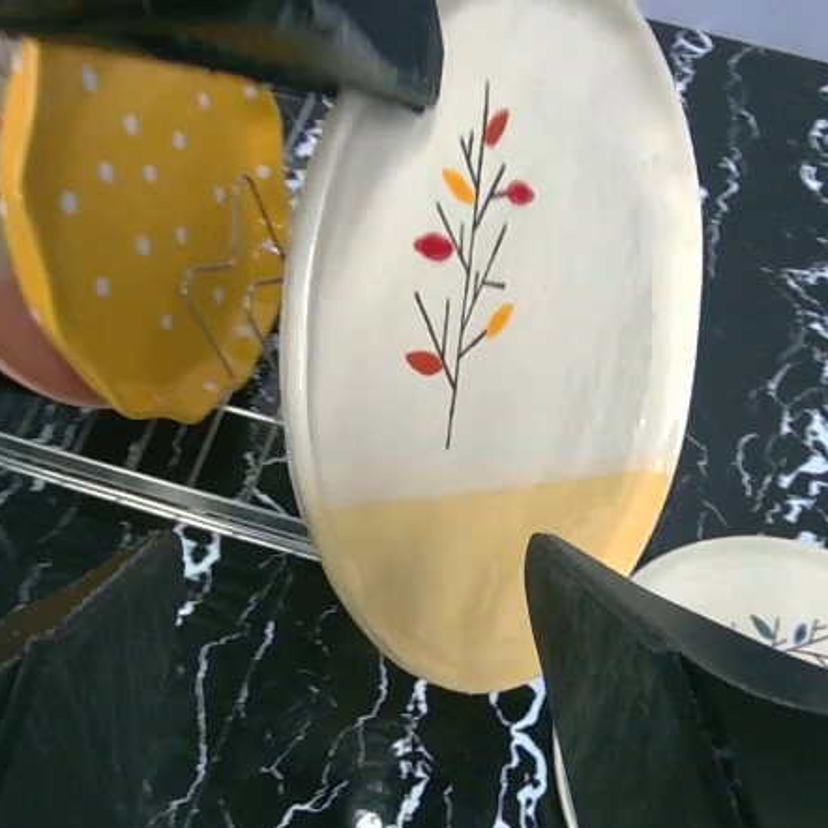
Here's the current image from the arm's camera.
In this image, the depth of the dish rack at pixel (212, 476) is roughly 0.384 m.
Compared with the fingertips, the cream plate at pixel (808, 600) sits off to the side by 0.216 m to the right.
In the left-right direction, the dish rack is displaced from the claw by 0.074 m to the left.
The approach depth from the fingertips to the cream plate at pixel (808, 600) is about 0.089 m.
